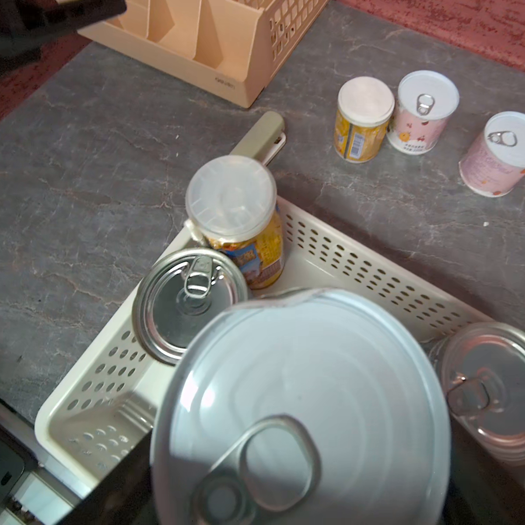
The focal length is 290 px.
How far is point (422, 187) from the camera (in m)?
0.392
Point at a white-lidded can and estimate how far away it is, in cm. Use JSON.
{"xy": [427, 92], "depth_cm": 37.0}
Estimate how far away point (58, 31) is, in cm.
13.1
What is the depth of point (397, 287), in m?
0.283
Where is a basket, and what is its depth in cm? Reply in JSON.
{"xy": [223, 44], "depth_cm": 43.3}
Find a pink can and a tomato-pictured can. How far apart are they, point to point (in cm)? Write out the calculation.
Pink can: at (512, 148), depth ≈ 34.2 cm
Tomato-pictured can: at (366, 97), depth ≈ 34.6 cm
Difference in the image plane ≈ 17.8 cm
Depth difference = 34.6 - 34.2 = 0.4 cm
Total distance = √(difference in the image plane² + depth difference²) = √(17.8² + 0.4²) = 17.8 cm
